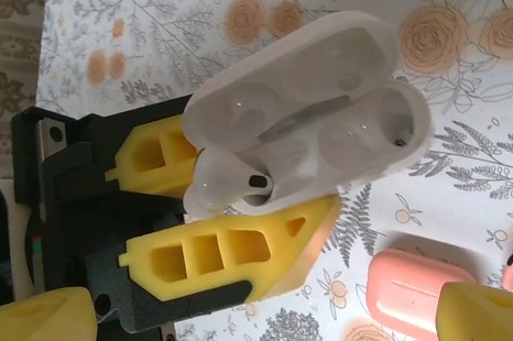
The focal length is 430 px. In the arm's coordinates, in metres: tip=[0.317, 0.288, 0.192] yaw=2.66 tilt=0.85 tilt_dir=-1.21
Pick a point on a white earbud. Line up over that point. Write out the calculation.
White earbud: at (225, 188)
Spot straight below the gripper: (478, 224)
Error right in the image ≈ -0.019 m
Error up in the image ≈ 0.025 m
Image right, in the arm's axes = (cos(yaw), sin(yaw)) = (cos(2.66), sin(2.66)) = (-0.886, 0.463)
Image up, in the arm's axes = (-sin(yaw), cos(yaw)) = (-0.463, -0.886)
Move = error right * image right + error up * image up = -0.019 * (-0.886, 0.463) + 0.025 * (-0.463, -0.886) = (0.005, -0.031) m
New position = tip + move = (0.317, 0.288) + (0.005, -0.031) = (0.322, 0.257) m
Length of the move = sqrt(0.005^2 + (-0.031)^2) = 0.031 m
Lined up to begin with (within 0.02 m)? 0.031 >= 0.02, so no
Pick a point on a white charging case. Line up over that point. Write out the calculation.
White charging case: at (335, 102)
Spot straight below the gripper: (478, 224)
Error right in the image ≈ 0.005 m (measured in the arm's xy plane; from this camera angle, the point appears left of the landing spot)
Error up in the image ≈ 0.047 m
Image right, in the arm's axes = (cos(yaw), sin(yaw)) = (cos(2.66), sin(2.66)) = (-0.886, 0.463)
Image up, in the arm's axes = (-sin(yaw), cos(yaw)) = (-0.463, -0.886)
Move = error right * image right + error up * image up = 0.005 * (-0.886, 0.463) + 0.047 * (-0.463, -0.886) = (-0.026, -0.039) m
New position = tip + move = (0.317, 0.288) + (-0.026, -0.039) = (0.291, 0.249) m
Length of the move = sqrt((-0.026)^2 + (-0.039)^2) = 0.047 m
Lined up to begin with (within 0.02 m)? 0.047 >= 0.02, so no
